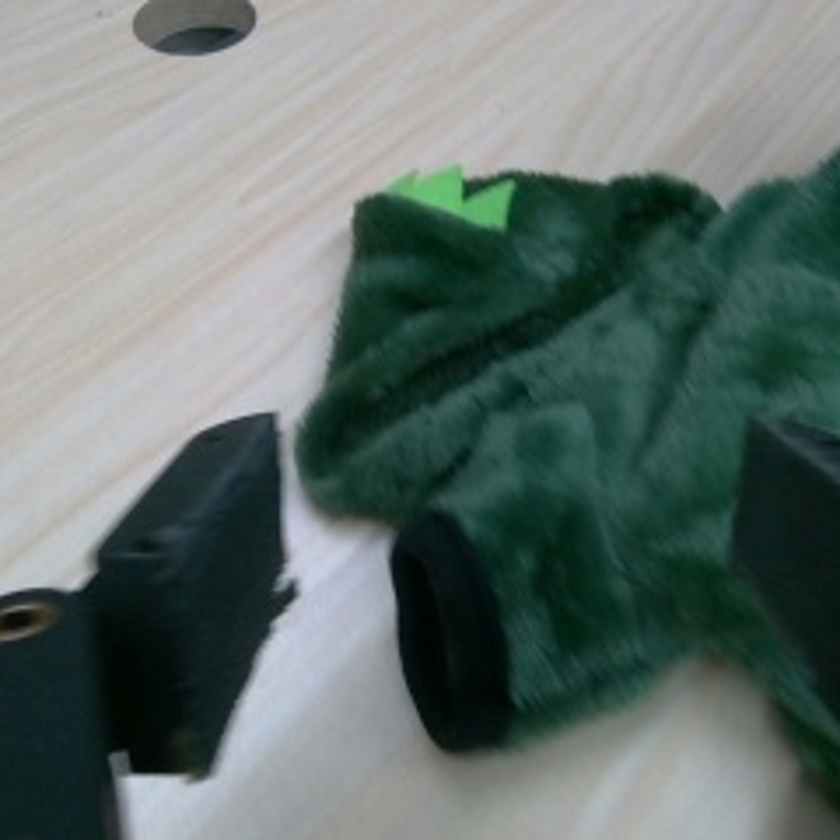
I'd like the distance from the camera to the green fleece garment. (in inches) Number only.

7.6

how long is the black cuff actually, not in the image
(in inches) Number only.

1.9

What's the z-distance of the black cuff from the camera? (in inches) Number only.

5.9

